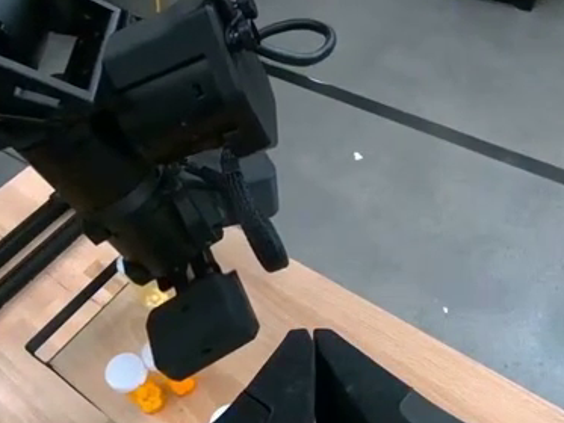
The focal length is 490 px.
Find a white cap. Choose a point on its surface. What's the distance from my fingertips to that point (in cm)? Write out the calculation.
Where the fingertips would meet: pixel (319, 347), depth ≈ 10.9 cm
White cap: pixel (126, 375), depth ≈ 32.7 cm
Forward = object depth - fingertip depth = 32.7 - 10.9 = 21.8 cm
Right of the fingertips ≈ -10.7 cm
Down from the fingertips ≈ 5.6 cm
Straight-line distance = √(forward² + right² + down²) = √(21.8² + (-10.7)² + 5.6²) = 24.9 cm
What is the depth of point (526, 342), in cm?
140.2
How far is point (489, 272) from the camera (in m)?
1.542
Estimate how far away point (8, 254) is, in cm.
65.5
